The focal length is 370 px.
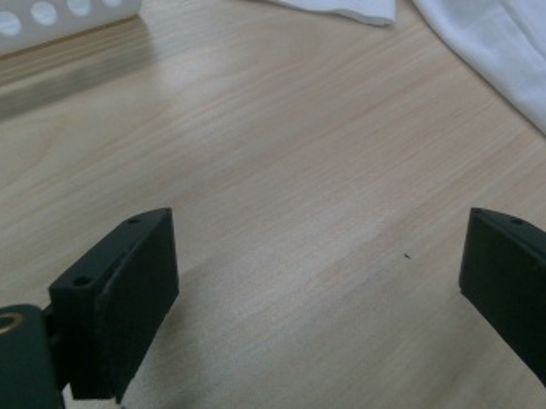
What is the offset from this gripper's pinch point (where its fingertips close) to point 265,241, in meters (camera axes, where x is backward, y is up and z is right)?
(-0.011, -0.005, -0.015)

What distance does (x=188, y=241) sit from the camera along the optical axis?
12.3 cm

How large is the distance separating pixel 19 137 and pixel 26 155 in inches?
0.41

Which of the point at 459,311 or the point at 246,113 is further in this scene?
the point at 246,113

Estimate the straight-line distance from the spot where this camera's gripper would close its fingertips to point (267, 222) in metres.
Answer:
0.02

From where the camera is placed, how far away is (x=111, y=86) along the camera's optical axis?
6.27 inches

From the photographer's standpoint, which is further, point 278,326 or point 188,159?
point 188,159

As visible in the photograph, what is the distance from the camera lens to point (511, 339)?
0.08m

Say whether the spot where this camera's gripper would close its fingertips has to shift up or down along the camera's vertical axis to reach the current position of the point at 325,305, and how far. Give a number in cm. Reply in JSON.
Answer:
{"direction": "down", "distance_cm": 2.4}

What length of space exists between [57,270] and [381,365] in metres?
0.10

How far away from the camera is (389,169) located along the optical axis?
0.468ft

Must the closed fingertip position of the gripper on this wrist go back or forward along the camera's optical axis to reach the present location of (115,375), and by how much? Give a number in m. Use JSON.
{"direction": "back", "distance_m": 0.047}

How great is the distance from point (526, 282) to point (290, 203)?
0.249 ft

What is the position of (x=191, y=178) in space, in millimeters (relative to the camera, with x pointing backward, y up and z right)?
(-136, 10, -30)

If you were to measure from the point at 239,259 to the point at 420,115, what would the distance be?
0.10m

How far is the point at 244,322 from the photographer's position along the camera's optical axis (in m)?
0.11

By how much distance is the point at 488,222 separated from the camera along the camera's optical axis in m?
0.09

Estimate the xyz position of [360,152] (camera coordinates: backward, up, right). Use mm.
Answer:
(-146, 21, 35)

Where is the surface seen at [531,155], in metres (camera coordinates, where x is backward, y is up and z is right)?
(-0.149, 0.020, 0.107)

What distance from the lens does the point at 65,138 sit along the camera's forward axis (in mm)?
143

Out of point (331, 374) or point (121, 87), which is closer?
point (331, 374)

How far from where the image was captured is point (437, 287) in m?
0.12

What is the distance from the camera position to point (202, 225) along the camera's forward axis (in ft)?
0.41

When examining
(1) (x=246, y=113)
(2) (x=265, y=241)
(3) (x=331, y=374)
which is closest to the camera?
(3) (x=331, y=374)

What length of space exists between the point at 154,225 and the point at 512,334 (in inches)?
3.22

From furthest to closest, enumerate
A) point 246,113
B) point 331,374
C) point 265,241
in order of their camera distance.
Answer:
point 246,113, point 265,241, point 331,374

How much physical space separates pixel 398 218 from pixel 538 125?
85 millimetres
